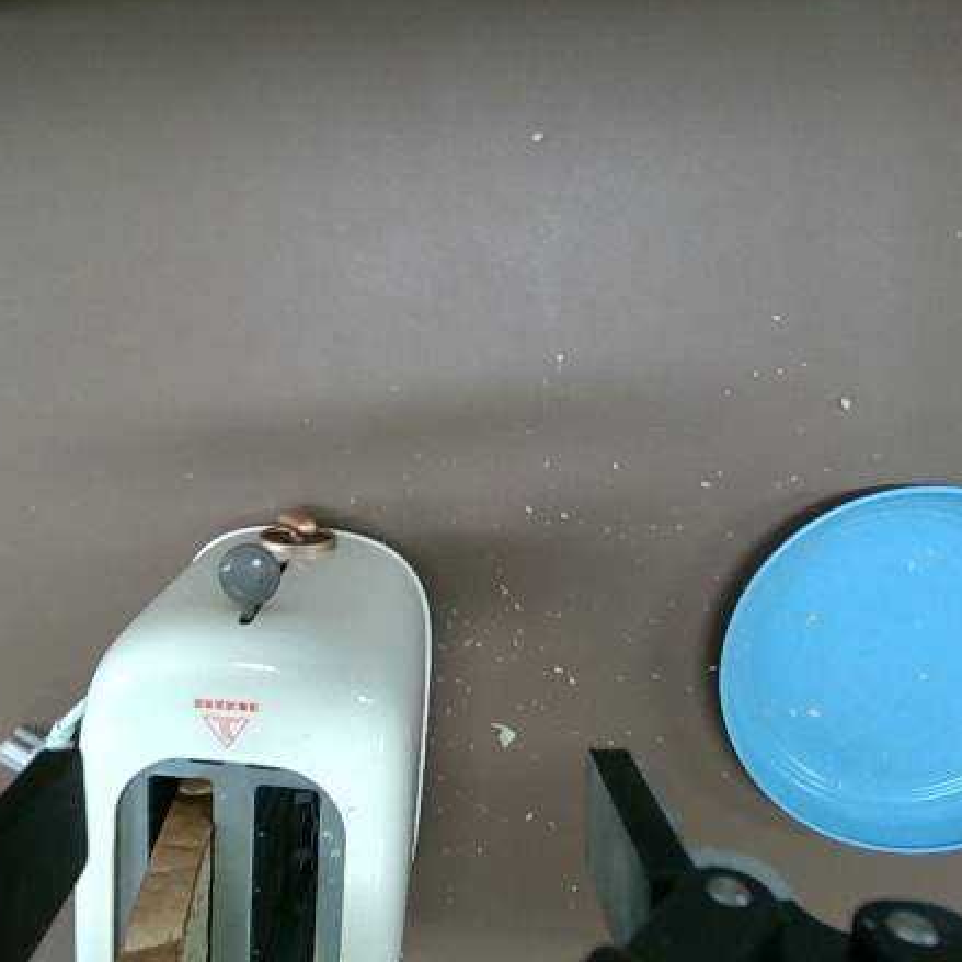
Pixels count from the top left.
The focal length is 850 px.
**For the blue plate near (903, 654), what's the left/right correction for the gripper?
A) left by 11.1 inches
B) right by 11.1 inches**
B

**Along the line the hand is pointing, how far ahead of the fingertips does the blue plate lie?
A) 1.3 inches
B) 11.0 inches
C) 2.6 inches
D) 5.4 inches**
B

